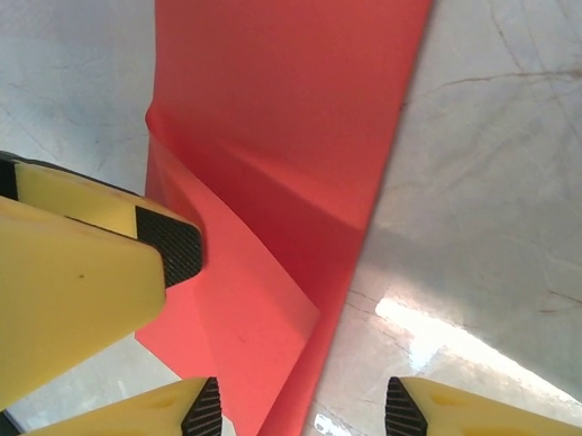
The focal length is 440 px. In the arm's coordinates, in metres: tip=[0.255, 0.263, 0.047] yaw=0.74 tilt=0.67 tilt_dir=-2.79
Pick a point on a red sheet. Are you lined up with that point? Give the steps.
Red sheet: pixel (284, 57)
Going straight down, the gripper lands at: (381, 335)
Error right in the picture ~ -0.031 m
Error up in the picture ~ 0.076 m
Picture right, in the arm's axes = (cos(yaw), sin(yaw)) = (cos(0.74), sin(0.74)) = (0.738, 0.674)
Picture up, in the arm's axes = (-sin(yaw), cos(yaw)) = (-0.674, 0.738)
Move = error right * picture right + error up * picture up = -0.031 * (0.738, 0.674) + 0.076 * (-0.674, 0.738) = (-0.074, 0.035) m
Target = tip + move = (0.255, 0.263) + (-0.074, 0.035) = (0.181, 0.298) m
Distance to move = sqrt((-0.074)**2 + 0.035**2) = 0.082 m
Lined up (within 0.02 m)? 0.082 >= 0.02, so no
